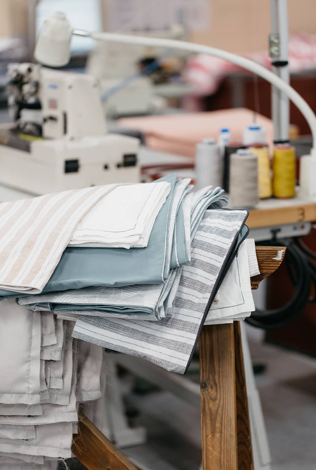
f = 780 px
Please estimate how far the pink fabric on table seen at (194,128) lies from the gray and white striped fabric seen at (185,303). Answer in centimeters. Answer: 200.7 centimeters
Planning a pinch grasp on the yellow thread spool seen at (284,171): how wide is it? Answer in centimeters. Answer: 6.3 centimeters
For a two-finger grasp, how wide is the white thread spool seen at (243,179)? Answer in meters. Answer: 0.074 meters
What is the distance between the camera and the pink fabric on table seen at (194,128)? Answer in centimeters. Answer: 346.6 centimeters
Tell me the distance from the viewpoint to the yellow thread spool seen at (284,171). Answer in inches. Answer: 87.4 inches
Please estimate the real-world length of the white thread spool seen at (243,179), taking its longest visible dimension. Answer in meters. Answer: 0.157 meters
